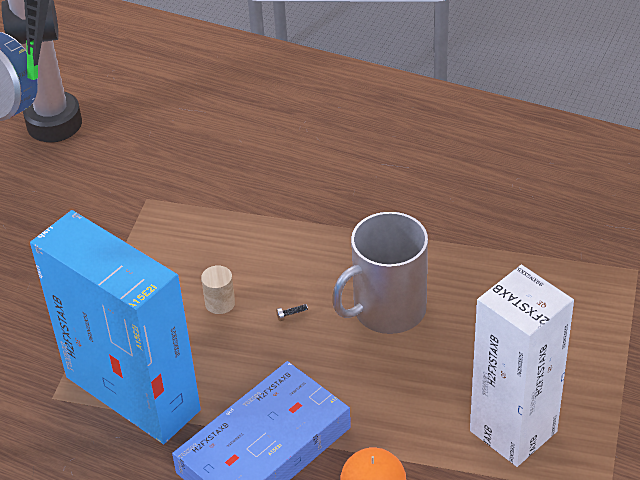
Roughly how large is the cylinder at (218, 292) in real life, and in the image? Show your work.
True span ≈ 5.6 cm
Opposite edges: (215, 266), (221, 313)
Span in the image = √((221 − 215)² + (313 − 266)²) = 47 px
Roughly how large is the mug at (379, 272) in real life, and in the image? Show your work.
True span ≈ 13.6 cm
Opposite edges: (379, 332), (381, 213)
Span in the image = √((381 − 379)² + (332 − 213)²) = 119 px
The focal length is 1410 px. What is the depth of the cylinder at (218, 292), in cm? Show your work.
Depth = focal length × true span ÷ span in the image = 1410 × 5.6 ÷ 47 = 168.0 cm
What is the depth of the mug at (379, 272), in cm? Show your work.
Depth = focal length × true span ÷ span in the image = 1410 × 13.6 ÷ 119 = 161.1 cm
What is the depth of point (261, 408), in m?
1.496
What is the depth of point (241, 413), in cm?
149.2
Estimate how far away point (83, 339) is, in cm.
148.7
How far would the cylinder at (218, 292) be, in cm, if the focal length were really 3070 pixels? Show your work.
Depth = focal length × true span ÷ span in the image = 3070 × 5.6 ÷ 47 = 365.8 cm
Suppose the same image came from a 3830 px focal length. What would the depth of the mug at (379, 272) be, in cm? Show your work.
Depth = focal length × true span ÷ span in the image = 3830 × 13.6 ÷ 119 = 437.7 cm
